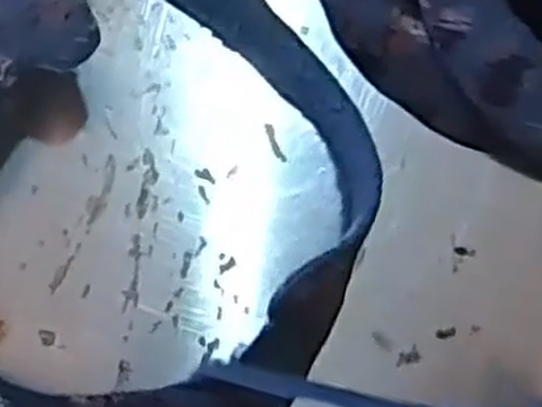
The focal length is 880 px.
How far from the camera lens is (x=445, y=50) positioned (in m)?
0.368

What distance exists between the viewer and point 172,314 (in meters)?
0.352

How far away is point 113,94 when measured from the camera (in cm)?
36.2

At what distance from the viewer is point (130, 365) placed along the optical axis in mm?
346

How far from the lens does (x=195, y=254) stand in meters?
0.356

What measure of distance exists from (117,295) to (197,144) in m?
0.070

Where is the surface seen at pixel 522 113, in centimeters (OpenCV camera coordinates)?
(9.9, -3.6, 36.6)

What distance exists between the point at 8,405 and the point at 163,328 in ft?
0.217

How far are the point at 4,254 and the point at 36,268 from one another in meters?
0.014

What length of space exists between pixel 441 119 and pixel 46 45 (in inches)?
6.51

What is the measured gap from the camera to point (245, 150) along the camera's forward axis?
1.199 ft

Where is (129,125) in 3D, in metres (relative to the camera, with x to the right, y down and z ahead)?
(-0.059, -0.032, 0.362)

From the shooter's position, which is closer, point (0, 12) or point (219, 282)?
point (0, 12)

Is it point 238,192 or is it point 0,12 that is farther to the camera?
point 238,192

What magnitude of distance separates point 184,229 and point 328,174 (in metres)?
0.062

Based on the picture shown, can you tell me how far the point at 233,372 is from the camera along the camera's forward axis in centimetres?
31.1

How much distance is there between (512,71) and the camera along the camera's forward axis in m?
0.364

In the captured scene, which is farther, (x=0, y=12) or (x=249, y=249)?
(x=249, y=249)

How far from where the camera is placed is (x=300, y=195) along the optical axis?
363 millimetres

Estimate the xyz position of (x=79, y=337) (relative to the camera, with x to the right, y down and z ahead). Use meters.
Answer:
(-0.076, 0.053, 0.345)

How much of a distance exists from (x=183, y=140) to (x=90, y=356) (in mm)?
95
